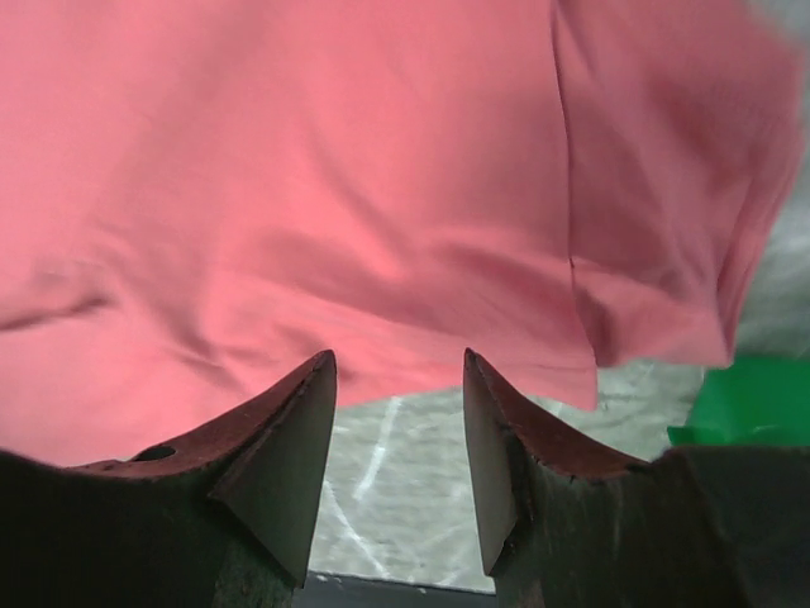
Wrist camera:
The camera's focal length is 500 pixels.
**How far left or right of the fingertips is the green tray located at 754,402?
A. 5in to the left B. 5in to the right**
B.

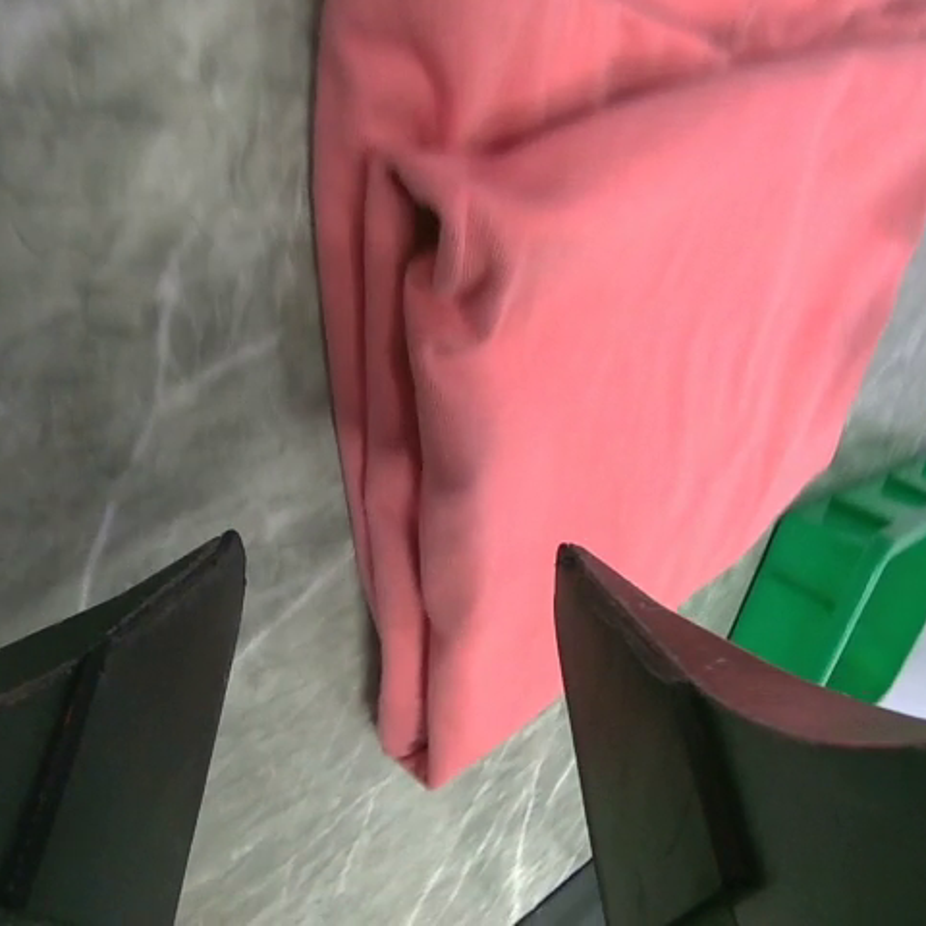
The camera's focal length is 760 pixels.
**How far left or right of the fingertips is the green tray located at 861,558?
A. 10in to the right B. 10in to the left**
A.

